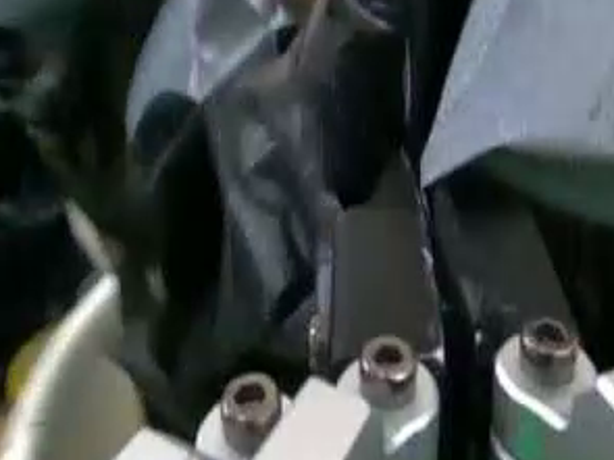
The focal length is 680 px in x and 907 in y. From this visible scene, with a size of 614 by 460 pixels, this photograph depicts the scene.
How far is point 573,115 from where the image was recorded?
112 millimetres

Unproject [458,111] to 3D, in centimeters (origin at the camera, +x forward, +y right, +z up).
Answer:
(11.0, 2.5, 1.5)

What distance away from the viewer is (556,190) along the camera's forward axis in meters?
0.12

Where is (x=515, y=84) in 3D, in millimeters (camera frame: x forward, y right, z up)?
(110, 35, 18)

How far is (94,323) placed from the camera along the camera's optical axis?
0.30 m

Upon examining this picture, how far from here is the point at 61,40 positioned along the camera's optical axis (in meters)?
0.23

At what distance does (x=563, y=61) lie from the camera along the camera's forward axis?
4.39 inches

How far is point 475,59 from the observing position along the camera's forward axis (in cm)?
10.9

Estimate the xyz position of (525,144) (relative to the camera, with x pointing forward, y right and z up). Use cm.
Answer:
(11.2, 3.7, 1.1)

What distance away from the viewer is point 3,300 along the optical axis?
0.68 metres

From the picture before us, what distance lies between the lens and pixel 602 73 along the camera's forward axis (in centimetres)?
11.3

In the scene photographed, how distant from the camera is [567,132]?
0.11 m
